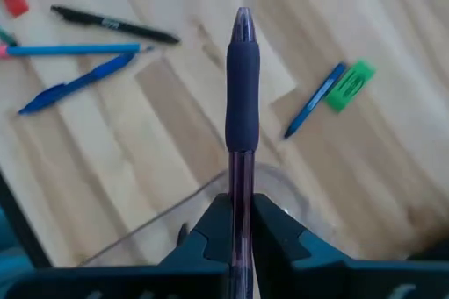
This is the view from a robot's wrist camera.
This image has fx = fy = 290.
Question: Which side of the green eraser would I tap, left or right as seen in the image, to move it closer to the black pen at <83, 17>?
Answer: right

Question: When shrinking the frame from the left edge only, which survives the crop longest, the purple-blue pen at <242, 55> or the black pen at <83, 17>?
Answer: the purple-blue pen

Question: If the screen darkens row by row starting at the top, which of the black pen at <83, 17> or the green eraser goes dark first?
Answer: the black pen

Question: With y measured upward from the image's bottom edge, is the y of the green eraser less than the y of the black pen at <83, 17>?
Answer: yes

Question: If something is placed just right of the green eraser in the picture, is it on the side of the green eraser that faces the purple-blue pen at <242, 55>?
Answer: no

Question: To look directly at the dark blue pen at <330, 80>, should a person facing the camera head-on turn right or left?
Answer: left

